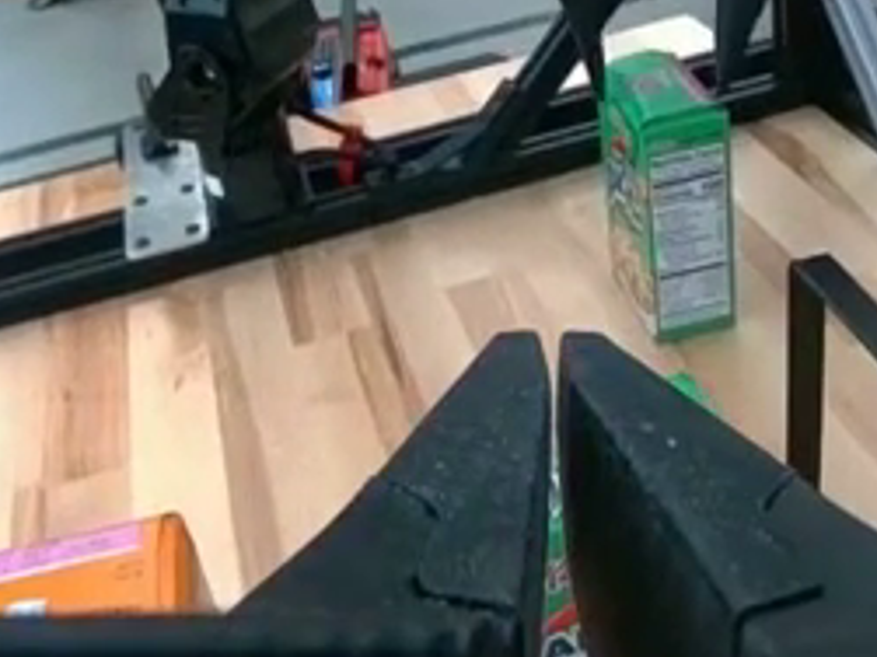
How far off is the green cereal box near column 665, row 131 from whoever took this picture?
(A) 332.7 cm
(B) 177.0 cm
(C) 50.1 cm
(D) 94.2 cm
C
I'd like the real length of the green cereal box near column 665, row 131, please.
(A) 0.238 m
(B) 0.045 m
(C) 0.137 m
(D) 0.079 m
C
